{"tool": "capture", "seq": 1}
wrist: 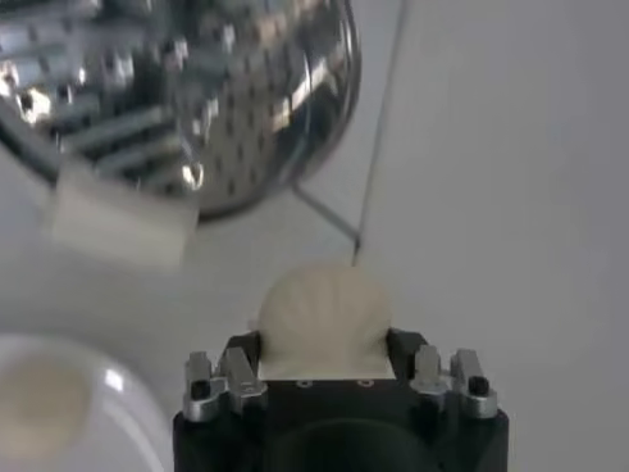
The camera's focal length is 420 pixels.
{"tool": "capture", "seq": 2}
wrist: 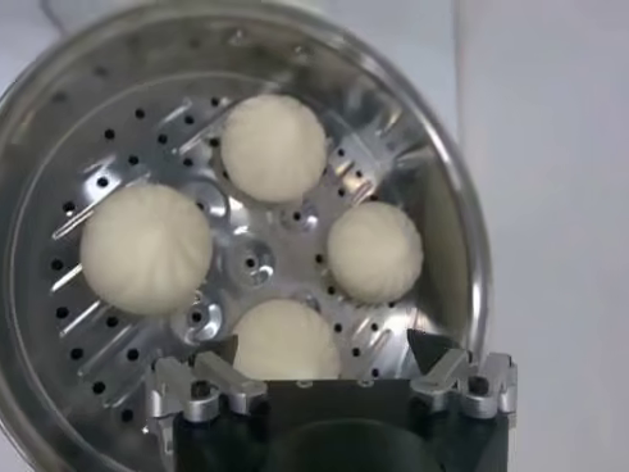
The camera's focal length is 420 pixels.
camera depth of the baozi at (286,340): 251 millimetres
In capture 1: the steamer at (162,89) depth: 345 millimetres
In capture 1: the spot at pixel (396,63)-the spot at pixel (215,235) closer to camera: The spot at pixel (215,235)
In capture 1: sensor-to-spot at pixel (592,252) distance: 616 millimetres
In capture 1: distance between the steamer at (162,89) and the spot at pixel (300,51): 120 millimetres
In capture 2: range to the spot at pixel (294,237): 314 millimetres
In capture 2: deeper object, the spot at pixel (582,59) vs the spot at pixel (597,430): The spot at pixel (582,59)
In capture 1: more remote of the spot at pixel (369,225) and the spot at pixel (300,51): The spot at pixel (369,225)
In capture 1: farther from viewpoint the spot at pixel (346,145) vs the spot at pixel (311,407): The spot at pixel (346,145)
